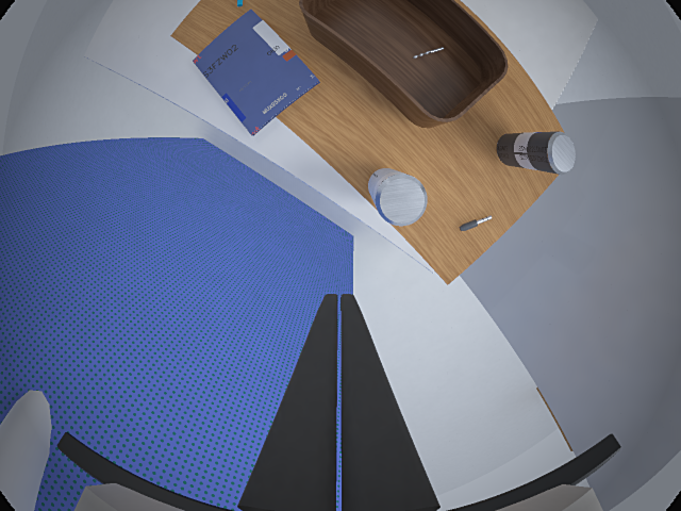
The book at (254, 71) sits 298 mm from the camera.
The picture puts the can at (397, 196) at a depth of 241 mm.
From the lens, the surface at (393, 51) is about 285 mm away.
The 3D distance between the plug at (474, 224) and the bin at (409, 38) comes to 305 mm.
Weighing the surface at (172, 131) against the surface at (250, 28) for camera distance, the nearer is the surface at (250, 28).
